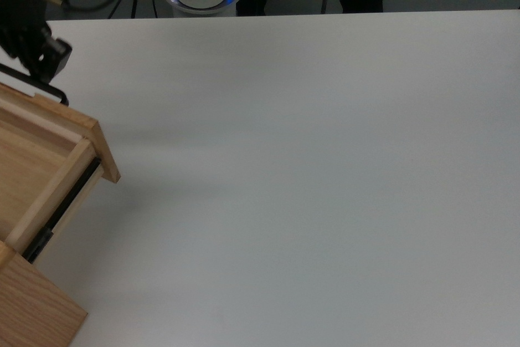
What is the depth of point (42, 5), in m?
0.588
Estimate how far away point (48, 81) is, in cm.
69.0
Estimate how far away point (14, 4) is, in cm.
55.2
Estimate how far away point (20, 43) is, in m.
0.613
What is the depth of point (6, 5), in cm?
55.0
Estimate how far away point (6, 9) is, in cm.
55.4
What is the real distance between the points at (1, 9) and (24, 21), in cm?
2.7
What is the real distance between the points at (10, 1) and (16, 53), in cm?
10.7
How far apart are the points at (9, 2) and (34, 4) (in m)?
0.030
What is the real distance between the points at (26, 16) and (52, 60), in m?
0.060
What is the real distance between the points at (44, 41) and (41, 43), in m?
0.004
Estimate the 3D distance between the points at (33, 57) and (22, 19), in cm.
7.4
